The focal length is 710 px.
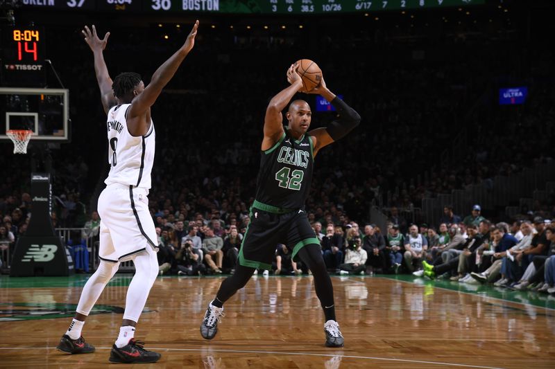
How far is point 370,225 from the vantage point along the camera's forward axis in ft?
61.7

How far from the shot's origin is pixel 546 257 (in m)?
12.4

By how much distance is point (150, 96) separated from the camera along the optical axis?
201 inches

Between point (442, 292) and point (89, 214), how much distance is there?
46.8 feet

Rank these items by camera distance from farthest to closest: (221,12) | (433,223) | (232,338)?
(221,12) > (433,223) > (232,338)

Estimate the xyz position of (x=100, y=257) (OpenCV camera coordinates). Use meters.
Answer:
(-1.38, 0.58, 5.56)

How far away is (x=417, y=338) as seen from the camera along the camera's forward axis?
21.2 feet

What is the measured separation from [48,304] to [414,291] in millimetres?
6073

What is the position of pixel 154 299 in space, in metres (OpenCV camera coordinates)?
(-1.81, 1.69, 10.41)

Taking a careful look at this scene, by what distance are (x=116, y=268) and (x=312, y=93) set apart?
2394 millimetres

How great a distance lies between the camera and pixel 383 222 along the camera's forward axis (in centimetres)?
2217

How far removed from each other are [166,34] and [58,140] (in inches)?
671

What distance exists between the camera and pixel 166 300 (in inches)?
405

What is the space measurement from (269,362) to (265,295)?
606cm

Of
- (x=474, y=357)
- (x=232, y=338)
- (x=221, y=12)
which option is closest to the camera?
(x=474, y=357)

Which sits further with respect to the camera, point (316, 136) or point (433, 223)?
point (433, 223)

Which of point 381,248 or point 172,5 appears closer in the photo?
point 381,248

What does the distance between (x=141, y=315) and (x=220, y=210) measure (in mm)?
14472

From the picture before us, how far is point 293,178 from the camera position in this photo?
20.5 feet

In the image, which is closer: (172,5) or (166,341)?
(166,341)

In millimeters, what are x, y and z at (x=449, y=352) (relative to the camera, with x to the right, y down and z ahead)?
(1373, 1342, 5672)

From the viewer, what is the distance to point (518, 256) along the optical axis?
13219 millimetres

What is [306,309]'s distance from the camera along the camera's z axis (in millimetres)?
8914
